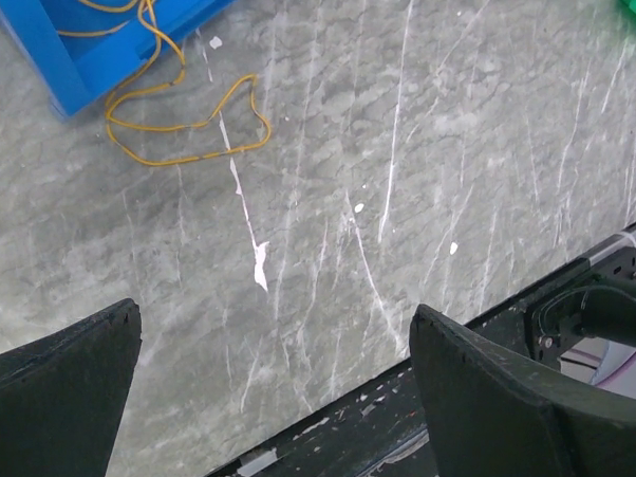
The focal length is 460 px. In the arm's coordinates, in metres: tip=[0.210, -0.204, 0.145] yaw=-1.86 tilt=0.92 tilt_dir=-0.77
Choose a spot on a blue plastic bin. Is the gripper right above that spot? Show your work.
Blue plastic bin: at (85, 66)
Where the gripper would land: (163, 264)
Gap right in the picture ≈ -0.046 m
Gap up in the picture ≈ 0.089 m
Picture right, in the arm's axes = (cos(yaw), sin(yaw)) = (cos(-1.86), sin(-1.86)) = (-0.285, -0.958)
Picture up, in the arm's axes = (-sin(yaw), cos(yaw)) = (0.958, -0.285)
Move = gap right * picture right + gap up * picture up = -0.046 * (-0.285, -0.958) + 0.089 * (0.958, -0.285) = (0.098, 0.019) m
New position = tip + move = (0.210, -0.204) + (0.098, 0.019) = (0.308, -0.185) m
Length of the move = sqrt(0.098^2 + 0.019^2) = 0.100 m
Lined up (within 0.02 m)? 0.100 >= 0.02, so no
